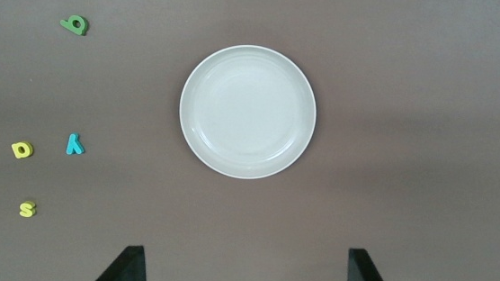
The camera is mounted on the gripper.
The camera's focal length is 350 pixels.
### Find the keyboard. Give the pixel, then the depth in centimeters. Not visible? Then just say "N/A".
N/A

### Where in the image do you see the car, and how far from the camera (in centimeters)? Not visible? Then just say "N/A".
N/A

